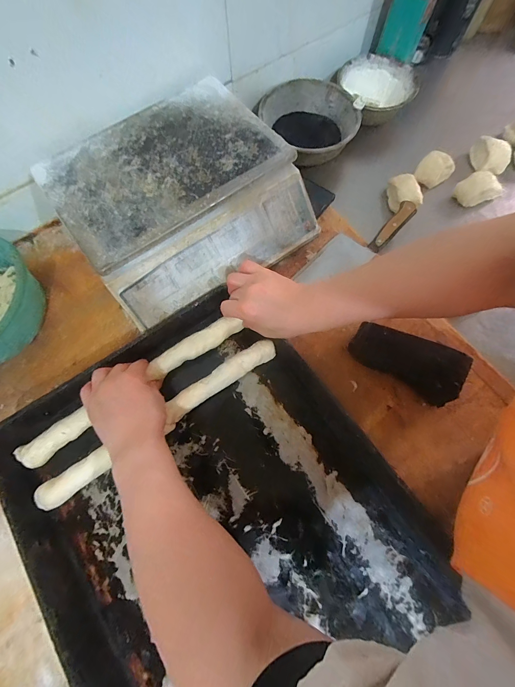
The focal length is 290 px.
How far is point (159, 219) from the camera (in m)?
0.413
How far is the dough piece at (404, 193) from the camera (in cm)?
56.5
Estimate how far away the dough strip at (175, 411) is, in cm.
40.6
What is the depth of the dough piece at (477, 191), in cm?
56.7
